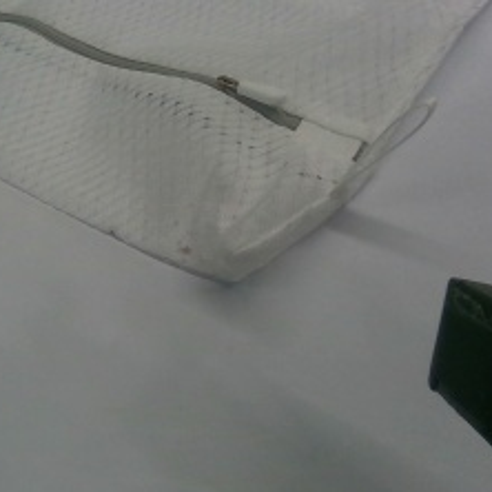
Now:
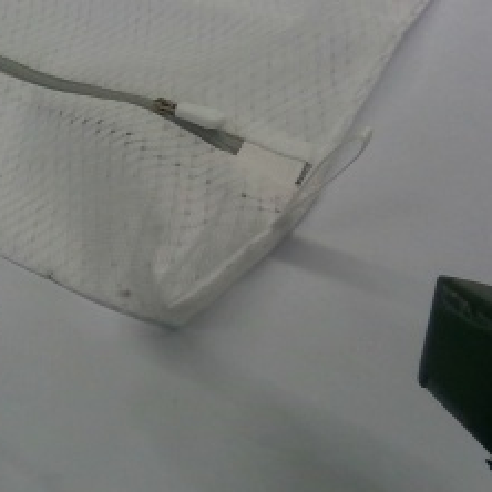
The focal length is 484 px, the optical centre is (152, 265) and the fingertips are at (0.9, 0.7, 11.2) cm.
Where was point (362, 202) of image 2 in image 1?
[417, 180]
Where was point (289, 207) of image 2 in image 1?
[346, 178]
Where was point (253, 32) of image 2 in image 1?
[315, 19]
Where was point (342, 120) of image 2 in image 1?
[400, 104]
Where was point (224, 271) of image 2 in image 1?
[285, 229]
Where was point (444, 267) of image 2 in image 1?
out of view
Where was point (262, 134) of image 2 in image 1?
[320, 113]
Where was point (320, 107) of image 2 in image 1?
[378, 91]
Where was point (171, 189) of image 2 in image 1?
[233, 156]
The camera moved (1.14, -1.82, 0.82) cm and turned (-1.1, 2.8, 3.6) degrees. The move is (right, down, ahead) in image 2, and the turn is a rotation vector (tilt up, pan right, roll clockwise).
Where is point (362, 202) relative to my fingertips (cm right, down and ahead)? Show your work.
Same point in image 1: (417, 180)
Lens distortion: small
With the camera's turn undone = (417, 180) rotated by (1.1, -2.8, -3.6) degrees = (382, 157)
Shift in y = 157 − 202 = -45 px
Pixels from centre = 157 − 265 = -108 px
Depth = (focal length × move down − pixels from centre × move ahead) ÷ shift = (484 × (-1.82) − (-108) × 0.82) ÷ (-45) = (-880.88 − (-88.56)) ÷ (-45) = -792.32 ÷ (-45) = 17.6 cm
Right of the camera = (x − centre x) × depth ÷ focal length = (362 − 152) × 17.6 ÷ 484 = 7.6 cm
Down from the camera = (y − centre y) × depth ÷ focal length = (202 − 265) × 17.6 ÷ 484 = -2.3 cm
From the fingertips = (right, down, depth) − fingertips = (7.6, -2.3, 17.6) − (0.9, 0.7, 11.2) = (6.7, -3.0, 6.4) cm
Would closing now pinch that exact spot? no
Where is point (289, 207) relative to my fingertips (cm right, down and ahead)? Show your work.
Same point in image 1: (346, 178)
Lens distortion: small
With the camera's turn undone = (346, 178) rotated by (1.1, -2.8, -3.6) degrees = (314, 159)
Shift in y = 159 − 207 = -48 px
Pixels from centre = 159 − 265 = -106 px
Depth = (focal length × move down − pixels from centre × move ahead) ÷ shift = (484 × (-1.82) − (-106) × 0.82) ÷ (-48) = (-880.88 − (-86.92)) ÷ (-48) = -793.96 ÷ (-48) = 16.5 cm
Right of the camera = (x − centre x) × depth ÷ focal length = (289 − 152) × 16.5 ÷ 484 = 4.7 cm
Down from the camera = (y − centre y) × depth ÷ focal length = (207 − 265) × 16.5 ÷ 484 = -2.0 cm
From the fingertips = (right, down, depth) − fingertips = (4.7, -2.0, 16.5) − (0.9, 0.7, 11.2) = (3.8, -2.7, 5.3) cm
Would closing now pinch that exact spot? no
